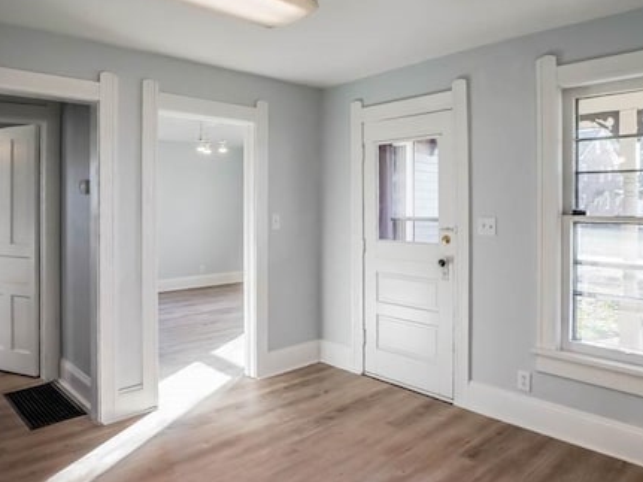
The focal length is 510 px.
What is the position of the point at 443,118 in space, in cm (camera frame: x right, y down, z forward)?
(85, -85, 360)

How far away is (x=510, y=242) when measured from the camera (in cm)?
326

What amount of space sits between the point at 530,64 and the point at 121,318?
9.89 ft

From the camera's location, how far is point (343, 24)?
9.59 feet

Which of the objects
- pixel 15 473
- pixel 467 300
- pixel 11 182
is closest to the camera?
pixel 15 473

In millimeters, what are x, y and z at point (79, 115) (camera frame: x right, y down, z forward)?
(-1766, -912, 3682)

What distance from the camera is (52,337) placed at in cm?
402

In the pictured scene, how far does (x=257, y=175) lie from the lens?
4053mm

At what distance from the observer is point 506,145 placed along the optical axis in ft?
10.7

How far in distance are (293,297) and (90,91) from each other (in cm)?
221

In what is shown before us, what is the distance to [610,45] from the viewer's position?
2.84 m

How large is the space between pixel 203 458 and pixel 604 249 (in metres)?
2.57

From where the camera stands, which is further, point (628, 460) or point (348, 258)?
point (348, 258)

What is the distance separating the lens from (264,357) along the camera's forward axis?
412 centimetres

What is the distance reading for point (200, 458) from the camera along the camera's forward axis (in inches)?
109

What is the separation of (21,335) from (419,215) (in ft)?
11.1

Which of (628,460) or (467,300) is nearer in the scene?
(628,460)

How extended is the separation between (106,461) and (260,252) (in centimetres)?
190

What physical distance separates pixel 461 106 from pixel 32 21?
2638 millimetres

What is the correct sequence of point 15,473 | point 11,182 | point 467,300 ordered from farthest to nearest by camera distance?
1. point 11,182
2. point 467,300
3. point 15,473

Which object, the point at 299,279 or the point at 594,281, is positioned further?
the point at 299,279

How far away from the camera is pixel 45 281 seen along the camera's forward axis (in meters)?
4.00

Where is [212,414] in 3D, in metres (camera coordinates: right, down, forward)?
(-0.74, 1.17, 3.37)
